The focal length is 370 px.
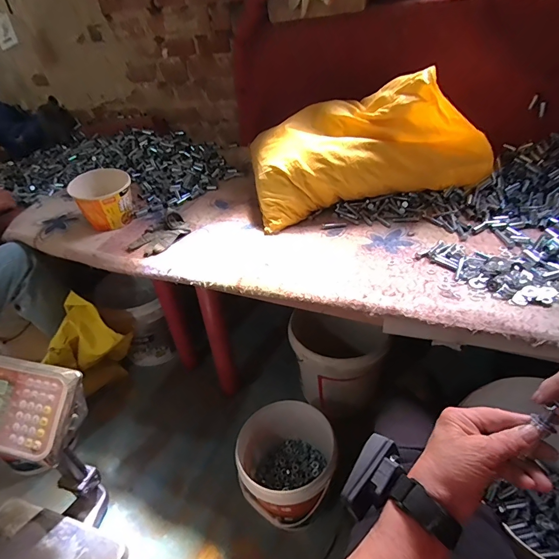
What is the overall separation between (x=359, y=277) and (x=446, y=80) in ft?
2.08

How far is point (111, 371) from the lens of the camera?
1.19m

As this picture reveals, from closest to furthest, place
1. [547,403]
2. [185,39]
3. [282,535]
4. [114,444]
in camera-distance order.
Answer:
[547,403] < [282,535] < [114,444] < [185,39]

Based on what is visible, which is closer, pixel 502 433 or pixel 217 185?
pixel 502 433

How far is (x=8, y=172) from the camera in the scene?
4.423 ft

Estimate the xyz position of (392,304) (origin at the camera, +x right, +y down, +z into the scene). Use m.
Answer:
(0.191, 0.043, 0.625)

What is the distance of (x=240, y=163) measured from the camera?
122.4 centimetres

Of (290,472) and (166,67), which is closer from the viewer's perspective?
(290,472)

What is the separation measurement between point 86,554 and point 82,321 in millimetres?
544

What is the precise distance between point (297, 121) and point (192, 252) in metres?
0.43

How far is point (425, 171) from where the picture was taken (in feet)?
2.88

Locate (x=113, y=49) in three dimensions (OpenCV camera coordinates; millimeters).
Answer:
(-553, -769, 1236)

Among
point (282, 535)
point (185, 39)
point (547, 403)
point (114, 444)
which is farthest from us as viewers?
point (185, 39)

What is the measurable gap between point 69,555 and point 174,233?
2.312ft

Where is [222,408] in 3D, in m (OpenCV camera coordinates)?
(-0.170, 0.384, 1.103)

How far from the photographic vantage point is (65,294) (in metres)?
1.07

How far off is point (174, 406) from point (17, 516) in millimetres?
421

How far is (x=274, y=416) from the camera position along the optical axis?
2.866ft

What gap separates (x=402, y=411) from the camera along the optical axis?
598mm

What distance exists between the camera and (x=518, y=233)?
2.506 ft

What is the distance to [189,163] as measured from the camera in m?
1.19

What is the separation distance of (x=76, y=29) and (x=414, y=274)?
1360 mm

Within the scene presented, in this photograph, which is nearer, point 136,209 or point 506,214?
point 506,214
